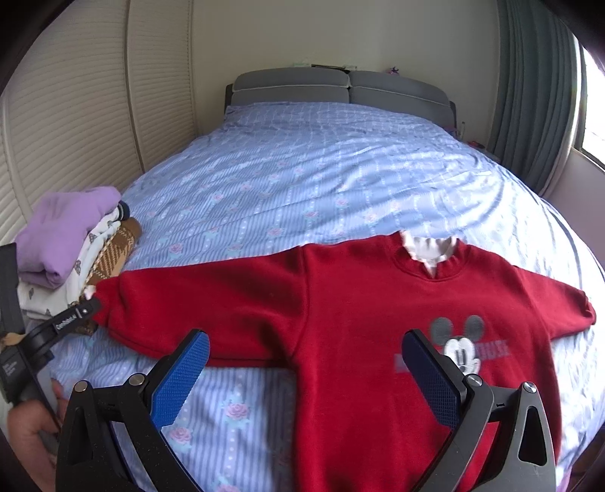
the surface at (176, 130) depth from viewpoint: 150.4 cm.
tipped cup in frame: No.
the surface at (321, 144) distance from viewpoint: 71.8 cm.
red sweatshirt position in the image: (340, 303)
